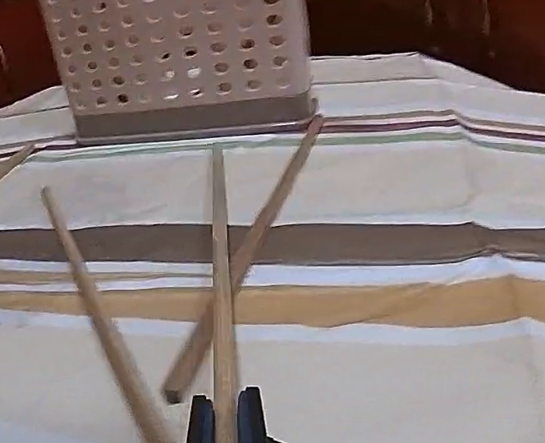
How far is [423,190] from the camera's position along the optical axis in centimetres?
25.0

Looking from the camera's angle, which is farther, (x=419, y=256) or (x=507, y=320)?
(x=419, y=256)

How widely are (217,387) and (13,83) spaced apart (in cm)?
92.2

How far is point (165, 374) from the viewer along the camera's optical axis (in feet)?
0.53

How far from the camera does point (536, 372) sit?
0.474ft

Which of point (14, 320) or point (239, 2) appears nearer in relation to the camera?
point (14, 320)

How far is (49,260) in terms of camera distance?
232 mm

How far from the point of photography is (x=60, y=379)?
0.537 feet

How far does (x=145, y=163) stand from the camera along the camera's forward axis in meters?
0.32

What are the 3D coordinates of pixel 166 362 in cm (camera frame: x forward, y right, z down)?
(16.7, -3.7, 4.8)

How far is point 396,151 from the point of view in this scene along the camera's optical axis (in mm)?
292

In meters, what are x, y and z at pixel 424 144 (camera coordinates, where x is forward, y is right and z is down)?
(0.297, 0.093, -0.048)

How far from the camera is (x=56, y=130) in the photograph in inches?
16.45

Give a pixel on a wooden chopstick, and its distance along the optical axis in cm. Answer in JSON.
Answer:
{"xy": [222, 308], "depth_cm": 17.6}

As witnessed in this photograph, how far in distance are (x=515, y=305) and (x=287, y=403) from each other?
0.09m

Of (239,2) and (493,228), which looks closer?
(493,228)

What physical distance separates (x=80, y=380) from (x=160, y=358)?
0.03 meters

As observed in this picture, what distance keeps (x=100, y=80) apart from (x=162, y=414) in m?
0.27
